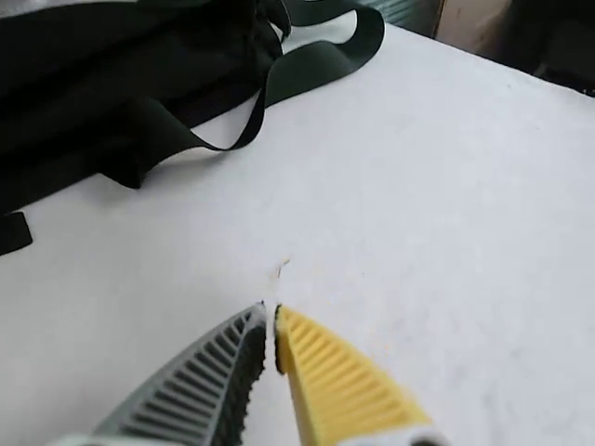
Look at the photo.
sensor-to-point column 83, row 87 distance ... 26.1 centimeters.
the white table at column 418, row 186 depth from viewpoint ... 29.7 centimeters.
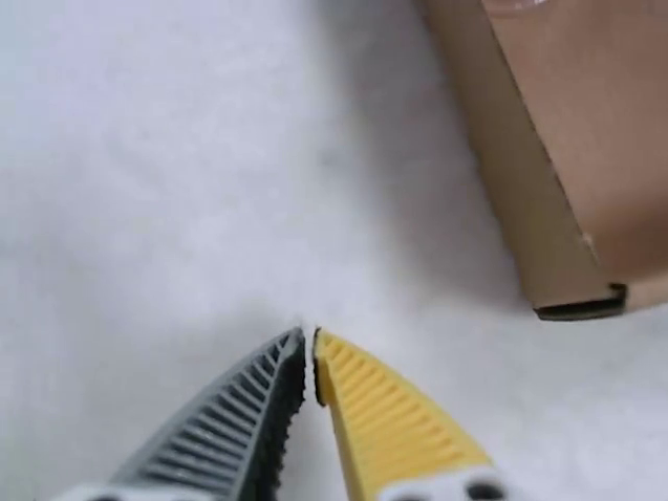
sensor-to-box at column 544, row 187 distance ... 10.6 centimeters.
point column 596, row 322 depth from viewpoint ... 15.0 centimeters.
